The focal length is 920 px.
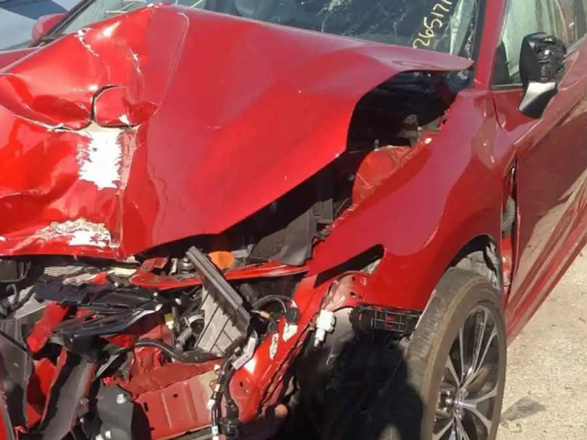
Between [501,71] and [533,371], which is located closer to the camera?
[501,71]

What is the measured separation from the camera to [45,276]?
111 inches

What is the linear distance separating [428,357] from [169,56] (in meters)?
1.15

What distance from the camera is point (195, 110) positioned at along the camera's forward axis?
2549 mm

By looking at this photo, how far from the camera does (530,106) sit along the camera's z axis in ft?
11.0

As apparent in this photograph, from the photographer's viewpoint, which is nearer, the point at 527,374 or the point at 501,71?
the point at 501,71

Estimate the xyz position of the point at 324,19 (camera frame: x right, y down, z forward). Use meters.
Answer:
(0.11, -0.76, 3.53)

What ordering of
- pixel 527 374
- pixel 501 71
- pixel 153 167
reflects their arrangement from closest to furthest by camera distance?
pixel 153 167 < pixel 501 71 < pixel 527 374

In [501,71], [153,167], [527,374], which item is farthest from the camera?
[527,374]

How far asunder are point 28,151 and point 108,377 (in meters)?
0.68

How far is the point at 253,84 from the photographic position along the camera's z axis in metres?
2.56

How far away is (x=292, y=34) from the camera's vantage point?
2.74 metres

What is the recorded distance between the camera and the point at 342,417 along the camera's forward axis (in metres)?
2.70

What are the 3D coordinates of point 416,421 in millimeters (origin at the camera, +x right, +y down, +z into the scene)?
(360, 594, 2722)

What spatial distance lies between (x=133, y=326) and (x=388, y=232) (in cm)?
77

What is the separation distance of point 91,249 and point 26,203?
23 centimetres

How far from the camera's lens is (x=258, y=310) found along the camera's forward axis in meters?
2.59

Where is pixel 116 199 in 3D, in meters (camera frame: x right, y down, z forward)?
(-0.49, -0.06, 2.54)

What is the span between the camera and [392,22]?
3.46 m

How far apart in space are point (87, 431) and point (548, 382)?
7.23 ft

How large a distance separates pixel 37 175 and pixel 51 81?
273 millimetres

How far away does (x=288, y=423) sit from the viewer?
2.74 meters

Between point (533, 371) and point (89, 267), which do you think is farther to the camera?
point (533, 371)
